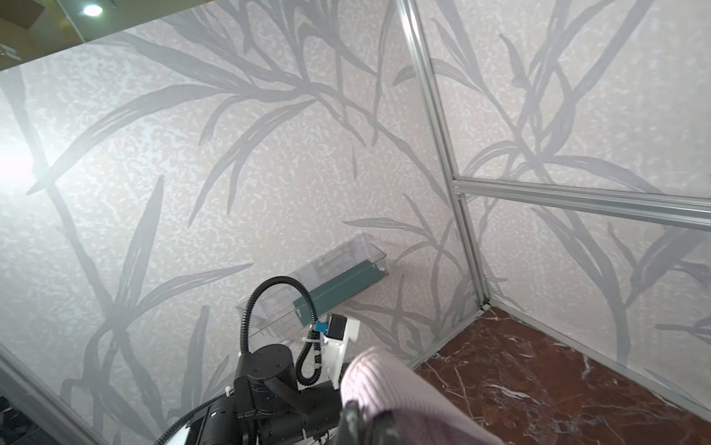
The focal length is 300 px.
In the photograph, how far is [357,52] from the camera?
727mm

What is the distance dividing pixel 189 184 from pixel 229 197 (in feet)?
0.26

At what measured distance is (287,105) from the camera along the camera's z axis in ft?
2.25

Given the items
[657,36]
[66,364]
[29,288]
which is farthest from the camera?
[66,364]

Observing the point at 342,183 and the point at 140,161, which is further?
the point at 342,183

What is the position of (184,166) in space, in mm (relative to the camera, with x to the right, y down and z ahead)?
(-346, -104, 631)

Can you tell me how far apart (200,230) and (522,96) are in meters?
0.71

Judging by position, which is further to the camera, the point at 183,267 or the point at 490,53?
the point at 183,267

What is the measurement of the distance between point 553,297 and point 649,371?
216mm

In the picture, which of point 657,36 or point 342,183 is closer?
point 657,36

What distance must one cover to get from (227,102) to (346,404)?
67.2 centimetres

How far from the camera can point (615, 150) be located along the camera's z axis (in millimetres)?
497

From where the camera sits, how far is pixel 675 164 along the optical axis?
43.6 centimetres

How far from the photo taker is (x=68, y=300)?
59.3cm

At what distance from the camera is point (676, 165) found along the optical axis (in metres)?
0.43

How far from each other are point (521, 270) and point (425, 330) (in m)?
0.34

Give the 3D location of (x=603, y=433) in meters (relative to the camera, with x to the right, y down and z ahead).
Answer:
(0.476, 0.379, 0.553)

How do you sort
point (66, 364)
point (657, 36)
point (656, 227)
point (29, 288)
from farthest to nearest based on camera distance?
point (66, 364), point (29, 288), point (656, 227), point (657, 36)

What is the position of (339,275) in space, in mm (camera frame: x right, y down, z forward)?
(-42, 133, 793)

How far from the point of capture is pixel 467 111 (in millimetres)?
735

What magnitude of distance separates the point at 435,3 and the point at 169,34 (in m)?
0.54

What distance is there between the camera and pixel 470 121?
2.444ft

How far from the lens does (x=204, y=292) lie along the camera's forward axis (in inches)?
26.99
